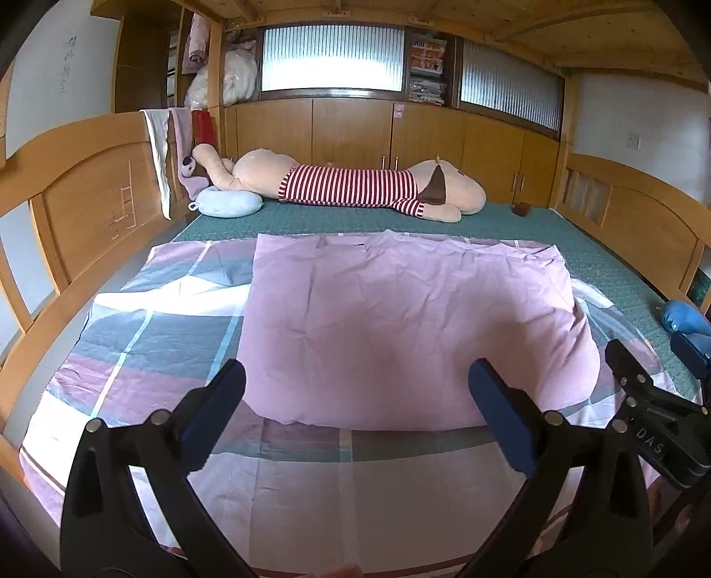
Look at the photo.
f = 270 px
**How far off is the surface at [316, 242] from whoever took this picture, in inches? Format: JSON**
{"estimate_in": 17.1}

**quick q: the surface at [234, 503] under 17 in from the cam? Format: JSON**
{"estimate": true}

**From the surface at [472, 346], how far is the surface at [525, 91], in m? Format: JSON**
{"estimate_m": 1.604}

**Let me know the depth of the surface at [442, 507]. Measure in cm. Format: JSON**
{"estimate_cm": 21.8}

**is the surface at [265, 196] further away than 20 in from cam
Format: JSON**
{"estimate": true}

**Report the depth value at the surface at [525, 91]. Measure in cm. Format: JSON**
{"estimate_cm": 103.2}

